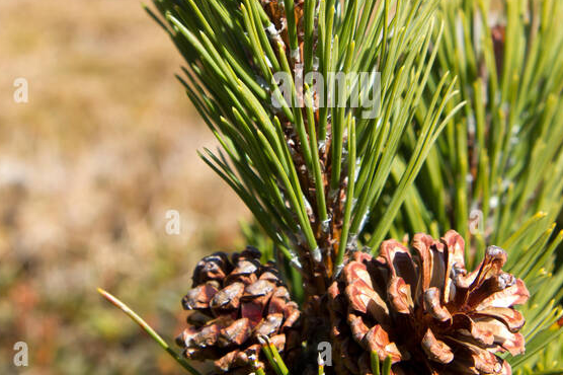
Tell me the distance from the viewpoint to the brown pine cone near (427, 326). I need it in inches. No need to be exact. 9 inches
